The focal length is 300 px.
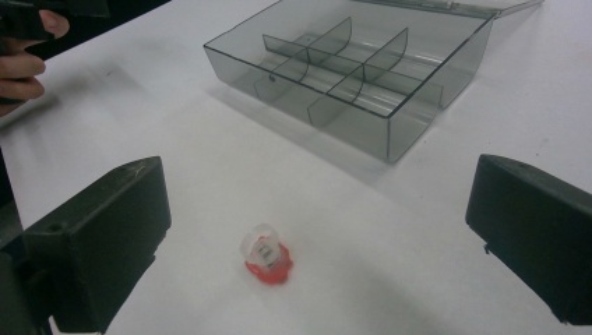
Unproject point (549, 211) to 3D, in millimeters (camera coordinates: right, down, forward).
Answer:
(53, 9, 63)

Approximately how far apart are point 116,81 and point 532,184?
398 millimetres

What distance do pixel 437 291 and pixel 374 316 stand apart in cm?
3.1

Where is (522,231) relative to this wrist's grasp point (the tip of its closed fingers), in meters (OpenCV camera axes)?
(0.043, 0.008, -0.043)

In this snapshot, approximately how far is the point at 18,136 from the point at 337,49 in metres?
0.336

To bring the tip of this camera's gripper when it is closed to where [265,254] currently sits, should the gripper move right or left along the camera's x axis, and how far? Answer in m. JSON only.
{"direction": "left", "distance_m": 0.024}

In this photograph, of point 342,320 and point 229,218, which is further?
point 229,218

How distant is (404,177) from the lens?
180 millimetres

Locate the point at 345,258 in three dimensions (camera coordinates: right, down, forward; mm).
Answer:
(26, 47, 155)

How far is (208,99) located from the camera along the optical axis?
28.3 centimetres

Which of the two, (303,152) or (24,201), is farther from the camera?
(24,201)

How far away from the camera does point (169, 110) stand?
28.5 centimetres

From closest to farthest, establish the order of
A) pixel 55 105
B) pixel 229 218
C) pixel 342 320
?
pixel 342 320 < pixel 229 218 < pixel 55 105

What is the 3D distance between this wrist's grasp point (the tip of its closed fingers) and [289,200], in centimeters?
7.7

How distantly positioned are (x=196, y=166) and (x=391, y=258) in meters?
0.150

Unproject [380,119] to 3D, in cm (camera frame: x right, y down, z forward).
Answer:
(4.4, -2.5, 15.6)

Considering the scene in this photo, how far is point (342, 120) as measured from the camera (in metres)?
0.183

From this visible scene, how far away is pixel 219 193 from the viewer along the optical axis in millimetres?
204

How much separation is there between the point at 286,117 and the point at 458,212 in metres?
0.139

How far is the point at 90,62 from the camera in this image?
40.2 cm

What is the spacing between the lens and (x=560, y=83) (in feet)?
0.672

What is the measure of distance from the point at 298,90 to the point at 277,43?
0.364 feet

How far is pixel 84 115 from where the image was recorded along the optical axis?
1.028 feet

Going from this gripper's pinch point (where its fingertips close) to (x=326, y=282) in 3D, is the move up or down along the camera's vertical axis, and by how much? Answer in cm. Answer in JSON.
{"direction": "down", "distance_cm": 5.0}

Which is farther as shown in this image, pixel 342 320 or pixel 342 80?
pixel 342 80

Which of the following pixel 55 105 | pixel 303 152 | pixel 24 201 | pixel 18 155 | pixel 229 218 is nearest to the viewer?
pixel 229 218

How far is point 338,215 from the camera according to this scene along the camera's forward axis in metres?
0.173
